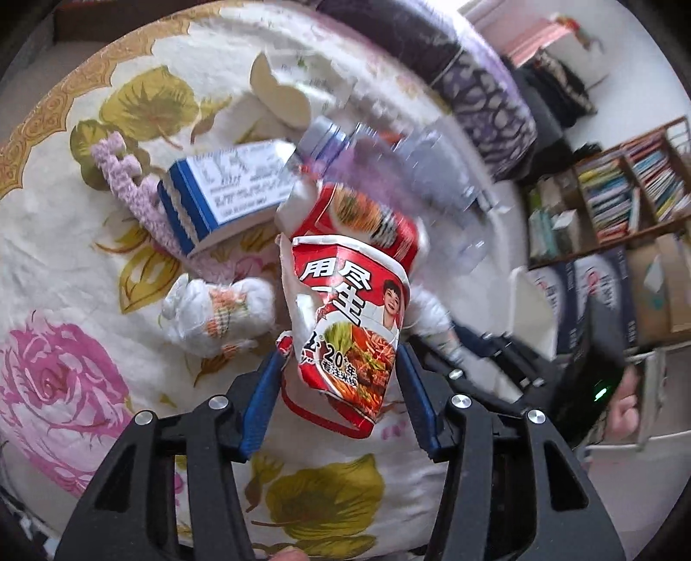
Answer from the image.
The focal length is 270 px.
The difference in camera distance, the spot at column 552, row 183 minus the spot at column 466, row 328, is 69.3 centimetres.
From the spot at column 395, row 287 to the spot at column 466, row 328 it is 12.0 centimetres.
From the camera's viewpoint, the closer of the spot at column 277, row 122 and the spot at column 387, row 118 is the spot at column 277, row 122.
The spot at column 350, row 288 is at a depth of 11.4 centimetres.
From the lens, the spot at column 542, row 231 is about 86.3 centimetres away.
Seen from the camera, the spot at column 395, row 287 lies at a depth of 12.7 centimetres.
Between the spot at column 350, row 288 and the spot at column 542, row 231, the distance is 115.1 centimetres.
